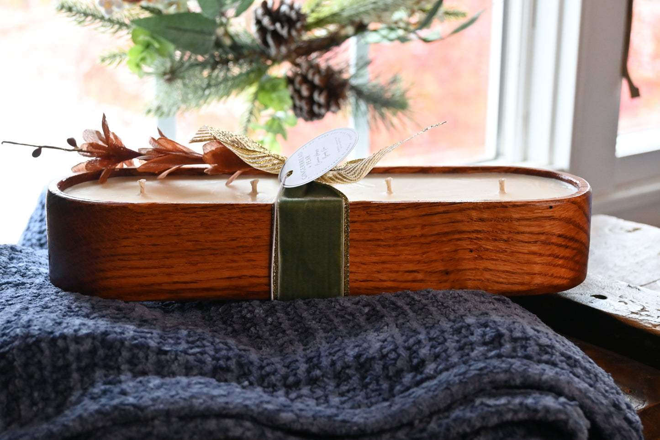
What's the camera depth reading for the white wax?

610 millimeters

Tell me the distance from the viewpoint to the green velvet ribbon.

547 millimeters

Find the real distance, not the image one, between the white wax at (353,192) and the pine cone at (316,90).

250 millimeters

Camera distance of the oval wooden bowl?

553 millimeters

